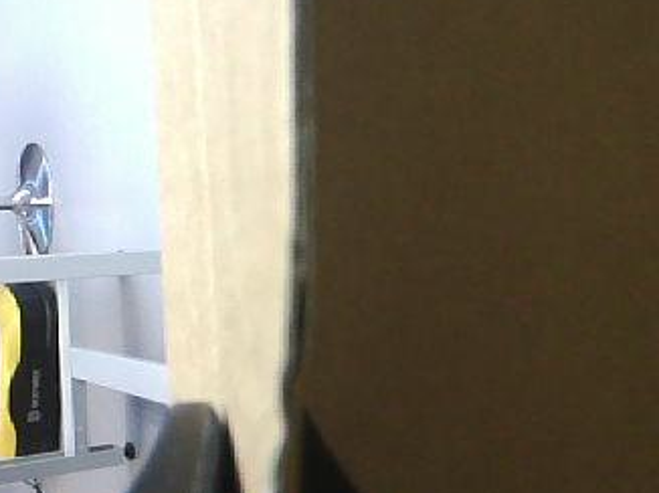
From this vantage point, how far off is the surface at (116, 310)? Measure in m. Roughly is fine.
~2.4 m
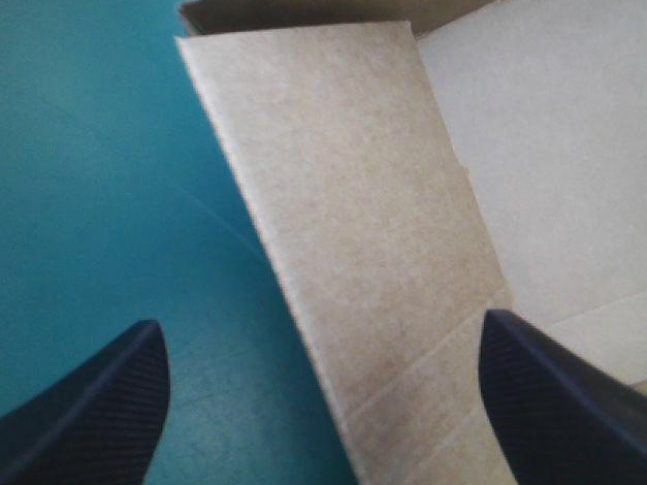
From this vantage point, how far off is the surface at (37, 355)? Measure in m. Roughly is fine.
~0.3 m
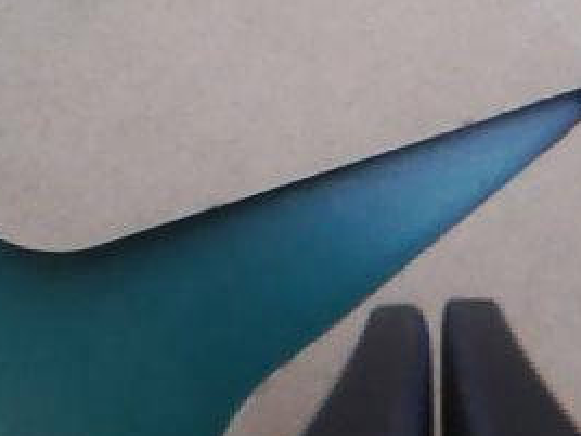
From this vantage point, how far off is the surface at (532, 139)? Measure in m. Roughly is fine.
~0.2 m
